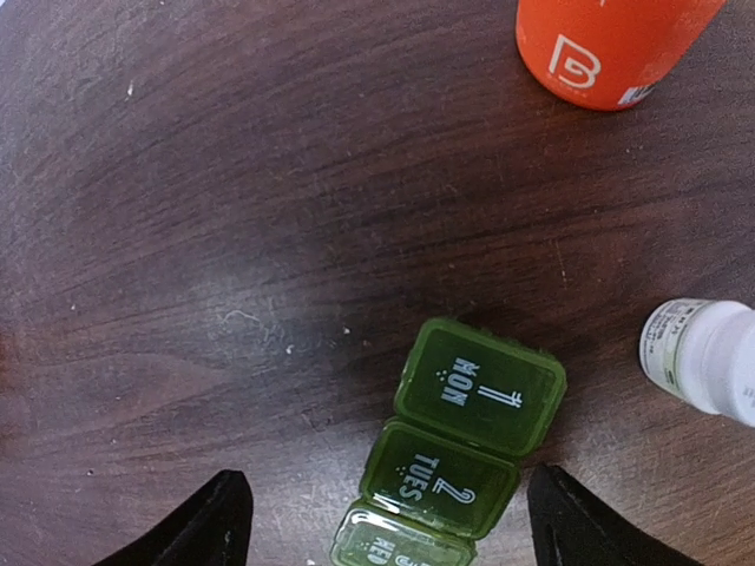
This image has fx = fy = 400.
To approach the white bottle seen at column 708, row 360 from its side facing toward the gripper, should you come in from the left or right, in the camera's view?
Left.
To move the white bottle seen at column 708, row 360 toward the frame edge it is already nearest, should the wrist yaw right or left?
Left.
